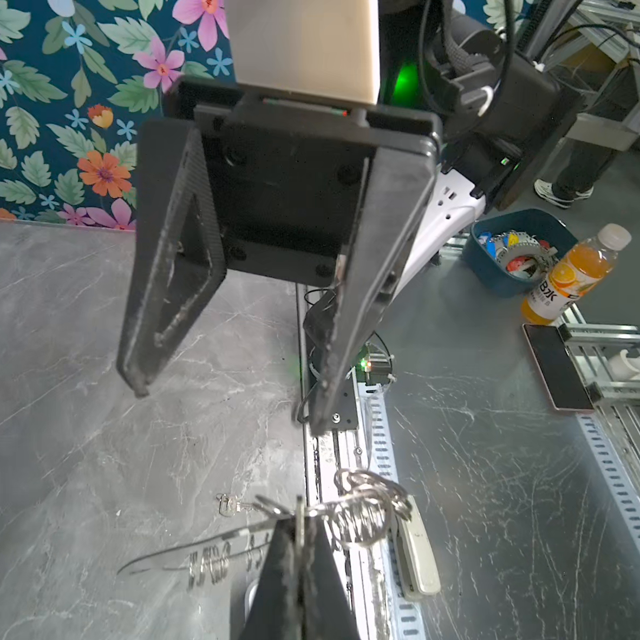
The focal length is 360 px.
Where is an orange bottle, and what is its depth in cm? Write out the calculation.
Position in the image: (589, 260)
Opposite edges: (561, 260), (590, 289)
Span in pixels = √((590 − 561)² + (289 − 260)²) = 41 px
Physical span ≈ 6.5 cm
Depth = focal length × physical span ÷ span in pixels = 360 × 6.5 ÷ 41 = 57.1 cm
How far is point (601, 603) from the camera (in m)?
0.458
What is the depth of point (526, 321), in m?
0.702
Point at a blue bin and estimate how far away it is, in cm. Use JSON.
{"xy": [535, 222], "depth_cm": 79.8}
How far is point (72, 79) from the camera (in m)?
0.538
